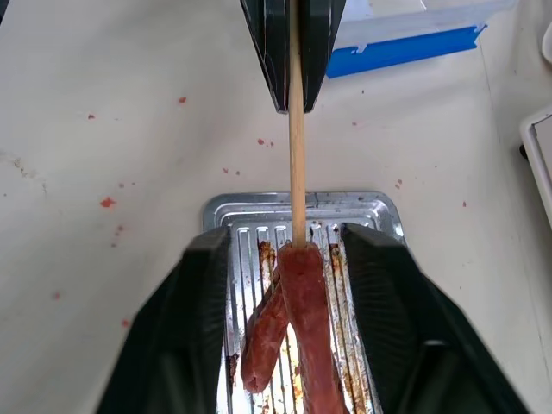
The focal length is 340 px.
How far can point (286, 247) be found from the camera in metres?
0.11

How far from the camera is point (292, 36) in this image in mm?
104

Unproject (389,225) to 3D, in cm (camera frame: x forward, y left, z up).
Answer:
(24.8, -8.8, -1.4)

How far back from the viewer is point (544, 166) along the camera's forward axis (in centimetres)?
28.6

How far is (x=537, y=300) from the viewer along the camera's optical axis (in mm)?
277

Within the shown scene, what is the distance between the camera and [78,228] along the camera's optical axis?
0.20 meters

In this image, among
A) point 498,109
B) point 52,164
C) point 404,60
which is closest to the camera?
point 52,164

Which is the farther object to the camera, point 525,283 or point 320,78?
point 525,283

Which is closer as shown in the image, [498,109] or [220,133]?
[220,133]

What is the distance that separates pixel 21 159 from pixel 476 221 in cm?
33.6

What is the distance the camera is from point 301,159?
10.7 centimetres

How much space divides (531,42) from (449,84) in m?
0.15

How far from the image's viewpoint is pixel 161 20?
25.8 cm

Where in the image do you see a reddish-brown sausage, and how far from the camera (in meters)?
[306,302], 0.096 meters

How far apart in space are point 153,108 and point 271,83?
156mm

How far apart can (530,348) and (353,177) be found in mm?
193

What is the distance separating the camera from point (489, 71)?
1.138 ft

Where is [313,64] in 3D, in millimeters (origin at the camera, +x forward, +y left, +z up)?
(106, -14, 45)
